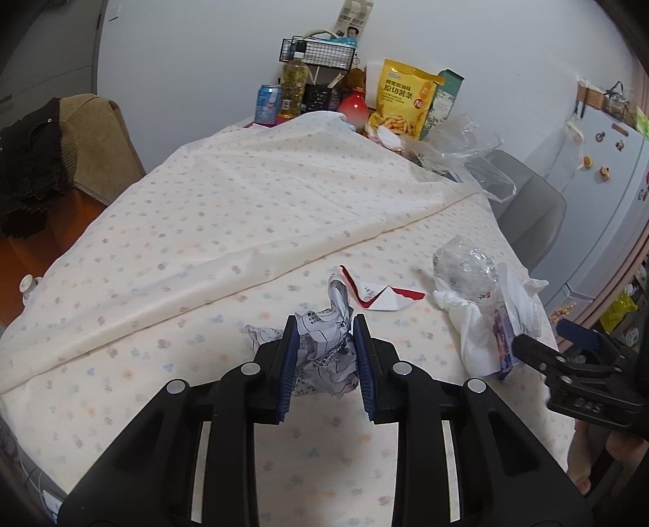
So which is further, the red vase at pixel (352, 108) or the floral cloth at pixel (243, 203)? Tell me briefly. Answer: The red vase is further.
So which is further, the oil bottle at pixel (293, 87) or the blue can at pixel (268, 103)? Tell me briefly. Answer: The oil bottle is further.
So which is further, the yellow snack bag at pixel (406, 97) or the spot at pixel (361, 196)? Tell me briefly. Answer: The yellow snack bag at pixel (406, 97) is further.
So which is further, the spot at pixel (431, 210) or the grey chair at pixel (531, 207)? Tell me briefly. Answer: The grey chair at pixel (531, 207) is further.
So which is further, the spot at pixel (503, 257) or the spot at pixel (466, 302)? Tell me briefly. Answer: The spot at pixel (503, 257) is further.
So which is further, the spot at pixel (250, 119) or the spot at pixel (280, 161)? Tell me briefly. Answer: The spot at pixel (250, 119) is further.
